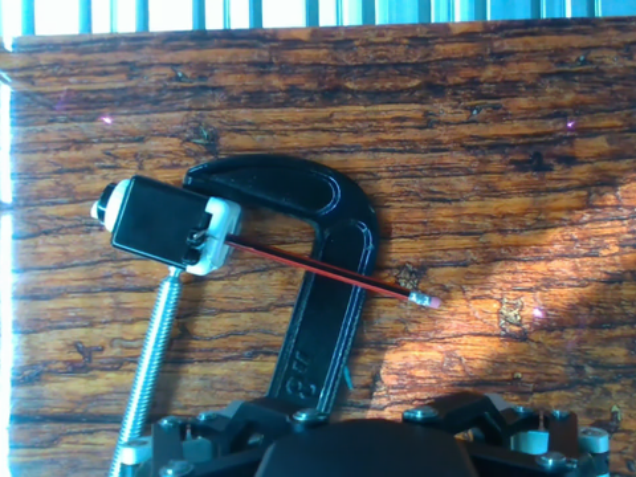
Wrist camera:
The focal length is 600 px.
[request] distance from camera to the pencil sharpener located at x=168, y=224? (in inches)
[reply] 13.3
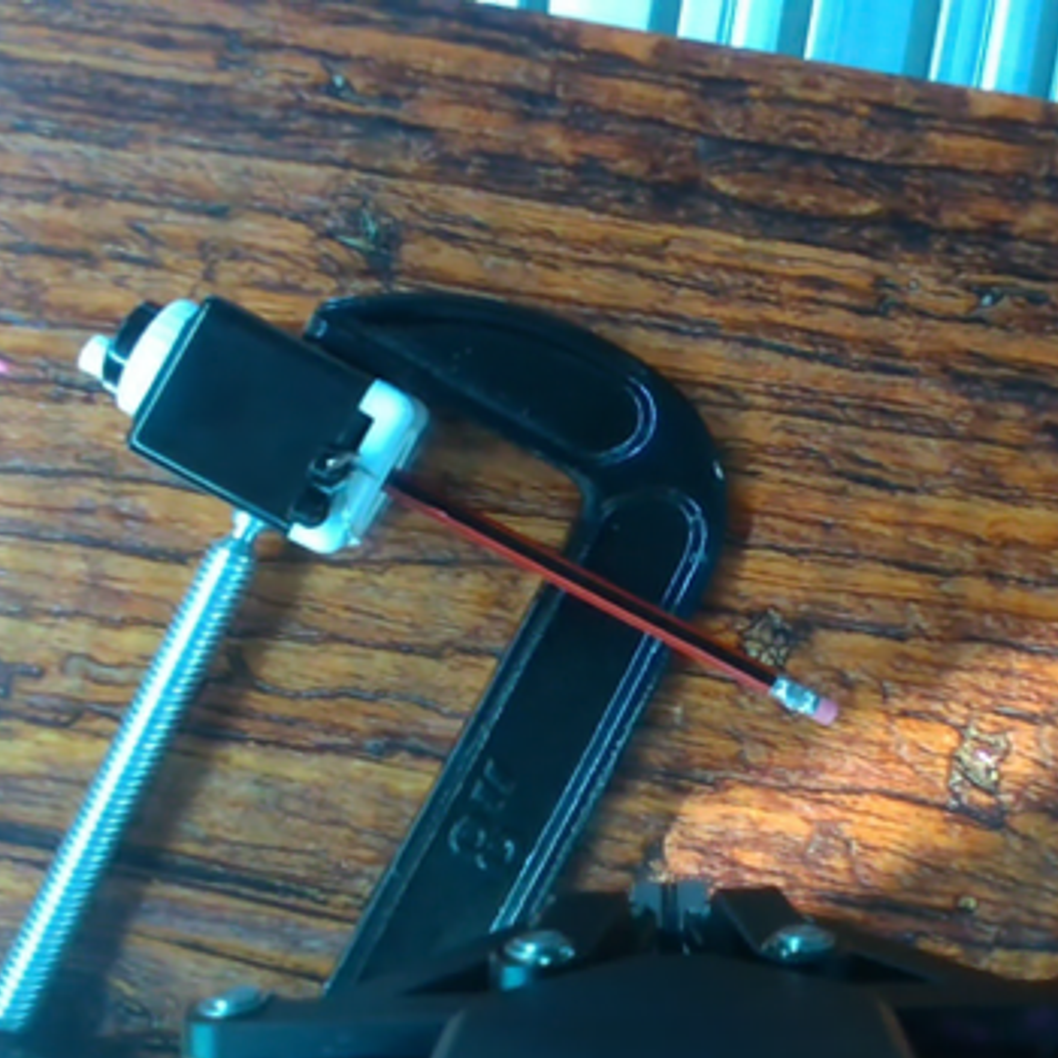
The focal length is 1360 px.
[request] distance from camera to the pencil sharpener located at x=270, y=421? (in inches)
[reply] 13.1
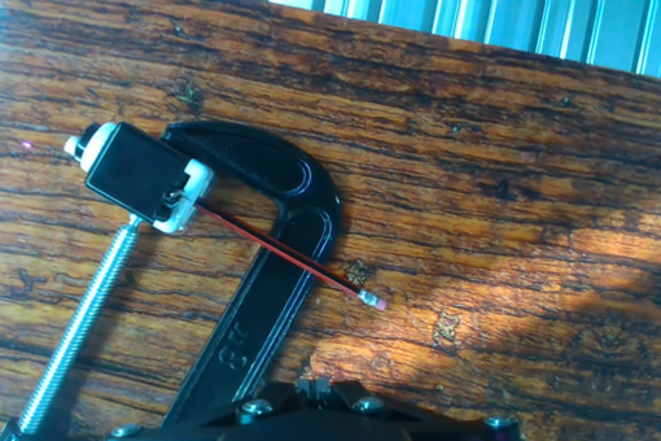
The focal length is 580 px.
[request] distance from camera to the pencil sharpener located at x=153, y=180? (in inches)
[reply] 13.0
